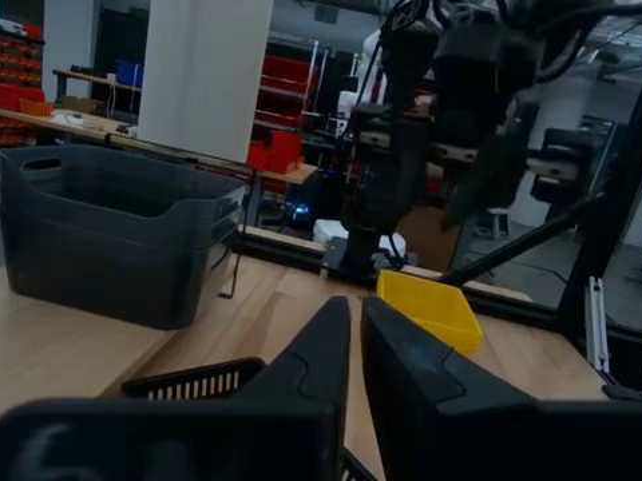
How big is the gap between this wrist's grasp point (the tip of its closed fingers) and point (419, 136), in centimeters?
26.5

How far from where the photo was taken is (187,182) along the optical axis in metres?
0.494

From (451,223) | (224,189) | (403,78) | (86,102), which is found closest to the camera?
(451,223)

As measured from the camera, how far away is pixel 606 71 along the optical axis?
12.842 feet

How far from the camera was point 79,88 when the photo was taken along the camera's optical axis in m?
3.715

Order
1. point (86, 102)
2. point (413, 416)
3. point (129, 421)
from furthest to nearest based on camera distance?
point (86, 102), point (413, 416), point (129, 421)

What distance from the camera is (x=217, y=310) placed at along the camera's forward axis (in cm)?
56.1

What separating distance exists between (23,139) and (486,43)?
14.291ft

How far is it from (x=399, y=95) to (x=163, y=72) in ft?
1.099

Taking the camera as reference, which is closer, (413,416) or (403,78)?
(413,416)

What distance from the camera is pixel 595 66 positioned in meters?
3.920

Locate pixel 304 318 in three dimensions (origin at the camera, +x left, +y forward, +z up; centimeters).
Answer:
(2.3, 59.3, -10.7)

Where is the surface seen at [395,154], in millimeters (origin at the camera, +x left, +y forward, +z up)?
(-59, 348, 69)

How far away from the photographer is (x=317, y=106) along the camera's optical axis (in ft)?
11.921

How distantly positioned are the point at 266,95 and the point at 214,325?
3.290m

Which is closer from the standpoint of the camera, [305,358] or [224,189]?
[305,358]

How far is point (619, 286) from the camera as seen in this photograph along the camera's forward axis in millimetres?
3590

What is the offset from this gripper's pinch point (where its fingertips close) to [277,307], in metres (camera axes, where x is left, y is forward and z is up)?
(0.071, 0.499, -0.075)

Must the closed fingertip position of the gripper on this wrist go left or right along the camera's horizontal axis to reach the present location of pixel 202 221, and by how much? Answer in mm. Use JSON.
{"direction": "left", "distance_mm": 116}

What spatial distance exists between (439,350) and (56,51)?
5022 millimetres

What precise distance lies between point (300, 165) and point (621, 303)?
2.555m

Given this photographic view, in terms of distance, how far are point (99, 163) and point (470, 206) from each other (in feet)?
1.319

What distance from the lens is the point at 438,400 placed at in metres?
0.060

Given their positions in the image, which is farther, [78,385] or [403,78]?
[403,78]

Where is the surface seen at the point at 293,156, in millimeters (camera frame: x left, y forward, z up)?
(149, 2355, 453)

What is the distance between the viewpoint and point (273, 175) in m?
2.159

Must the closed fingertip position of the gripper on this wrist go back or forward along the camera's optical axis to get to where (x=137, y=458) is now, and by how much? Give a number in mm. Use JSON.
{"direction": "back", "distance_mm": 76}
